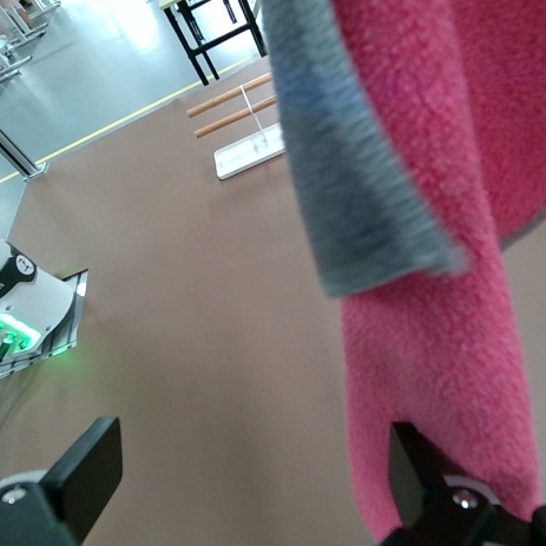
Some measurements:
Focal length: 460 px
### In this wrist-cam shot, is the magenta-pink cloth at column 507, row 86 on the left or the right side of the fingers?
right

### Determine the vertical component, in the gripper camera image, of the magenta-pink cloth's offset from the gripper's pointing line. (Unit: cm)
up by 11.3

